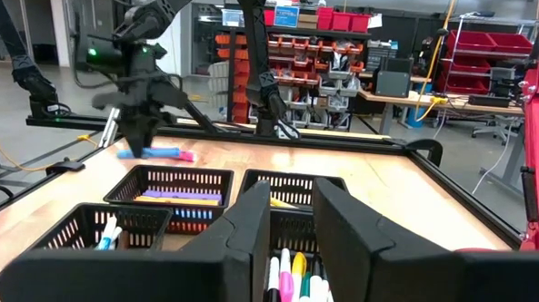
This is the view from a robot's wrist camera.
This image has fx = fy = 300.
The along-axis distance from the fingertips to the highlighter at (286, 282) works out to 13.3 centimeters.
To point right at the highlighter at (286, 282), the image-frame shift for the gripper is down.
